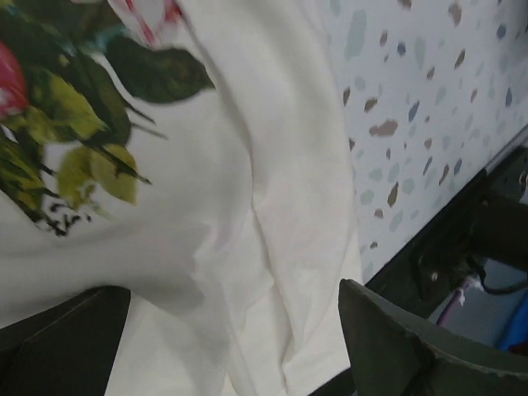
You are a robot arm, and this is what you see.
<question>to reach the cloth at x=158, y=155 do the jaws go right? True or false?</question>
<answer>false</answer>
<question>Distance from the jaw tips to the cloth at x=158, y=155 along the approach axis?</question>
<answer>Around 2.2 inches forward.</answer>
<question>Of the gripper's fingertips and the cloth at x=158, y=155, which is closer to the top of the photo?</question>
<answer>The cloth at x=158, y=155 is closer to the top edge than the gripper's fingertips.</answer>
